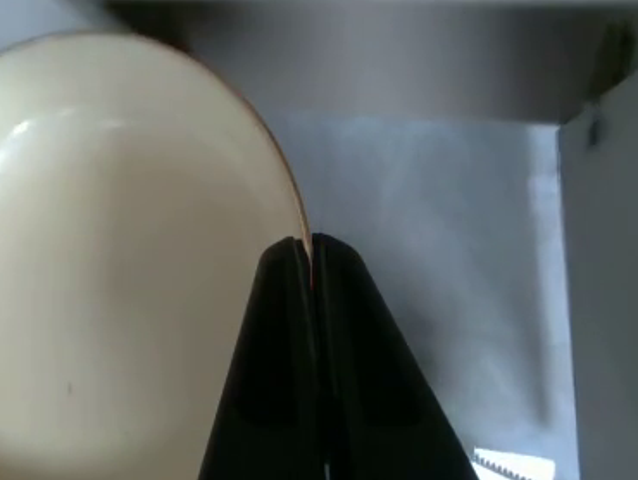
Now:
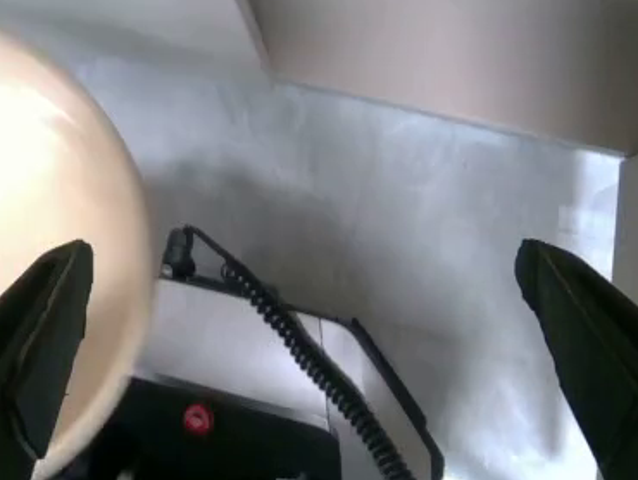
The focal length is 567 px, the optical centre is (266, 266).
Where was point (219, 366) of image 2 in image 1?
hidden
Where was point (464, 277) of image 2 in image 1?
[435, 262]
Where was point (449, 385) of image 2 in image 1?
[434, 369]
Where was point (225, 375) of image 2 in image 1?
hidden
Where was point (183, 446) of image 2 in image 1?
hidden
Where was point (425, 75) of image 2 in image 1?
[355, 75]
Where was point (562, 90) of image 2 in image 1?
[490, 71]
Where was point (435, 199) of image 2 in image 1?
[396, 190]
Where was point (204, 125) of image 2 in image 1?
hidden
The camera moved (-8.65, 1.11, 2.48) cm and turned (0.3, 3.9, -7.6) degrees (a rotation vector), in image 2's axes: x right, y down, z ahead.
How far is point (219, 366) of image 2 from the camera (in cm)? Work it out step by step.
Match in image 1: hidden, so can't triangulate
Estimated depth ≈ 52.3 cm
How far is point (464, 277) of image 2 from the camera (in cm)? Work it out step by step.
Match in image 1: (435, 262)
Lens distortion: small
With the camera's turn undone = (435, 262) rotated by (-0.3, -3.9, 7.6) degrees = (393, 284)
Disparity in x = 393 - 464 = -71 px
Pixels from centre = 393 - 266 = 127 px
Depth = (focal length · move right - pixels from centre · move ahead) / disparity = (567 · (-8.65) - 127 · 2.48) / (-71) = (-4904.55 - 314.96) / (-71) = -5219.51 / (-71) = 73.5 cm
